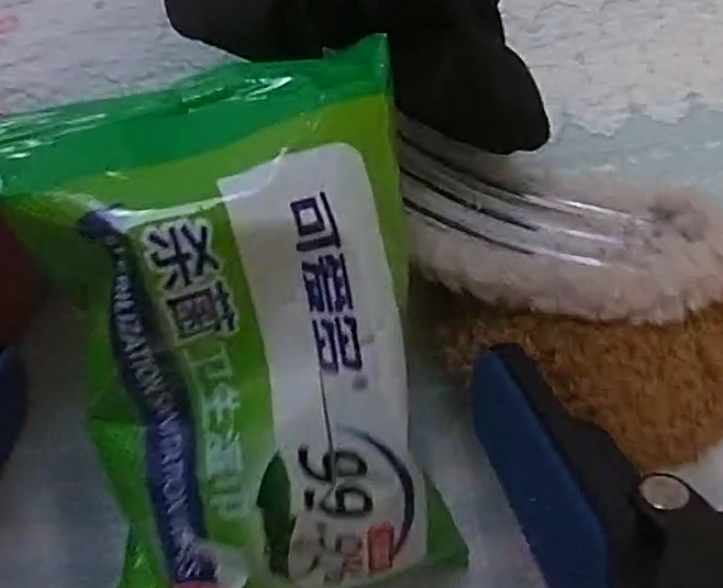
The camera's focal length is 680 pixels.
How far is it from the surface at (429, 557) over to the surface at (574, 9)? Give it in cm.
12.2 cm
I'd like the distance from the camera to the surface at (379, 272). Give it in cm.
9.5 cm
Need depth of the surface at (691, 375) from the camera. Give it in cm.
10.2 cm
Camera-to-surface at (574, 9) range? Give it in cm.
14.5 cm
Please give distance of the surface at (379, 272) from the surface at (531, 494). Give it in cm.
4.0 cm
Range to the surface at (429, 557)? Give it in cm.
10.9 cm
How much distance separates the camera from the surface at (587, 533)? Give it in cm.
7.9 cm
